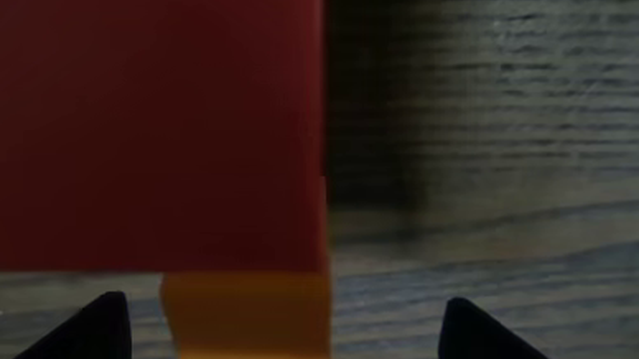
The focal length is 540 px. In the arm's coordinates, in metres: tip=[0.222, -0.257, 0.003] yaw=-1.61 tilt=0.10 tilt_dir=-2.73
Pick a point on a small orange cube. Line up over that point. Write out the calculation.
Small orange cube: at (249, 326)
Spot straight below the gripper: (279, 328)
Gap right in the picture ≈ -0.005 m
Gap up in the picture ≈ 0.013 m
Picture right, in the arm's axes = (cos(yaw), sin(yaw)) = (cos(-1.61), sin(-1.61)) = (-0.039, -0.999)
Picture up, in the arm's axes = (-sin(yaw), cos(yaw)) = (0.999, -0.039)
Move = gap right · picture right + gap up · picture up = -0.005 · (-0.039, -0.999) + 0.013 · (0.999, -0.039) = (0.013, 0.004) m
New position = tip + move = (0.222, -0.257) + (0.013, 0.004) = (0.235, -0.253) m
Length of the move = √(0.013² + 0.004²) = 0.014 m
Lined up before moving (within 0.02 m)? 0.014 < 0.02, so yes
